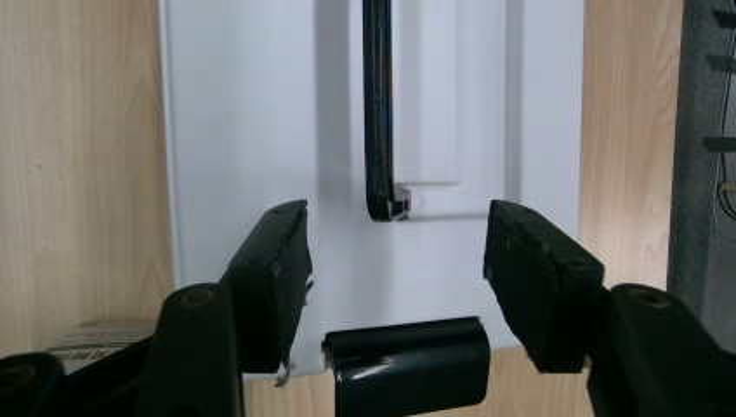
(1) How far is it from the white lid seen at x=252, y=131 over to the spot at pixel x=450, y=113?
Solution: ~3.2 inches.
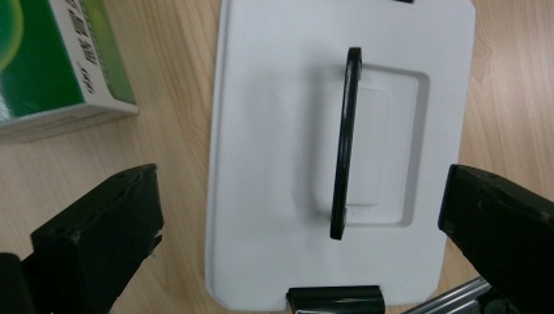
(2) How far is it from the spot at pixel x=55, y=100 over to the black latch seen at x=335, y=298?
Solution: ~7.6 inches.
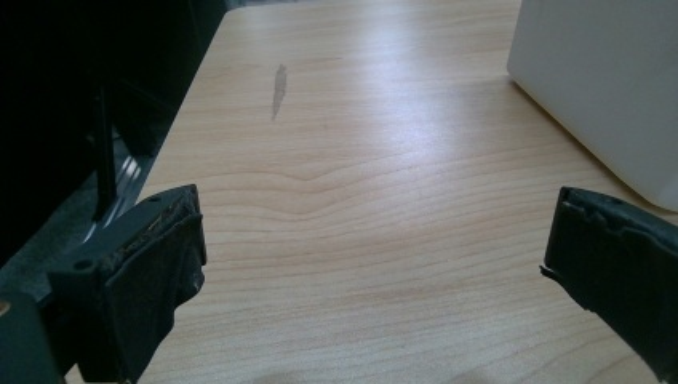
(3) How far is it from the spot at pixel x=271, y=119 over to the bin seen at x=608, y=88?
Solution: ~7.7 inches.
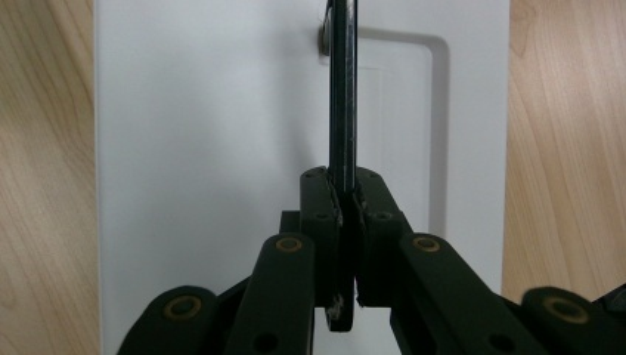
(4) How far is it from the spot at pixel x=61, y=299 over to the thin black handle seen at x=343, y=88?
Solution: ~6.3 inches.
